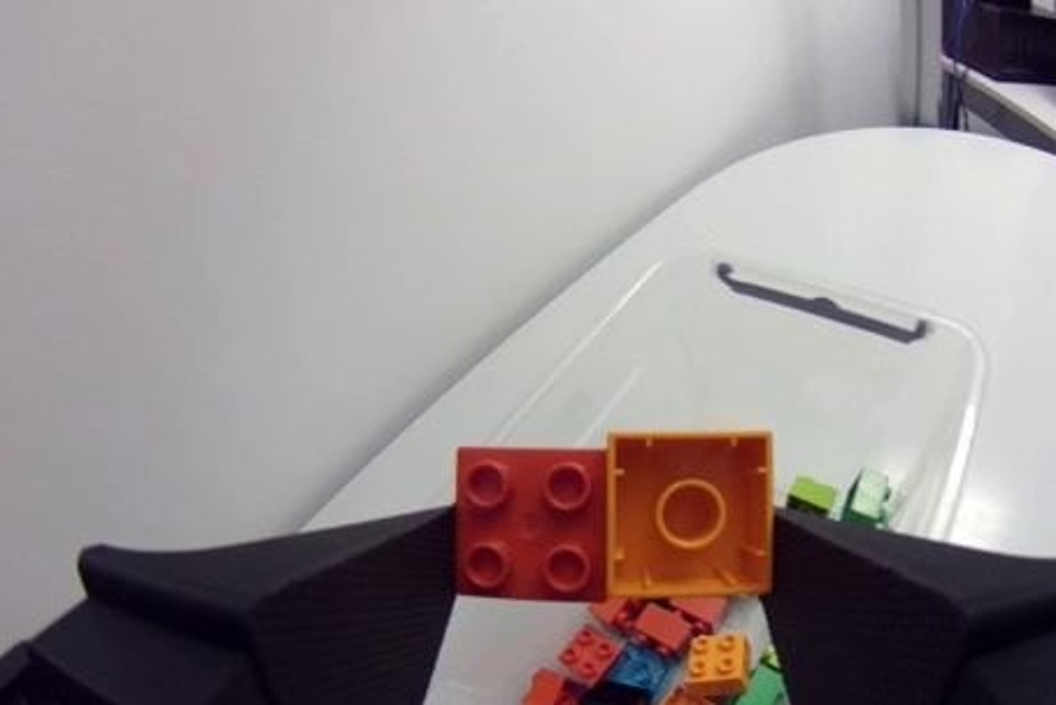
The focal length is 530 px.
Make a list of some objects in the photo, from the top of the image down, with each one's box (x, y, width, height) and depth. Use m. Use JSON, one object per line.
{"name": "green toy brick", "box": [840, 468, 51, 58], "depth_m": 0.281}
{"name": "green toy brick", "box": [786, 477, 51, 40], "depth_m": 0.324}
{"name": "blue toy brick", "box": [605, 642, 65, 54], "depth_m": 0.289}

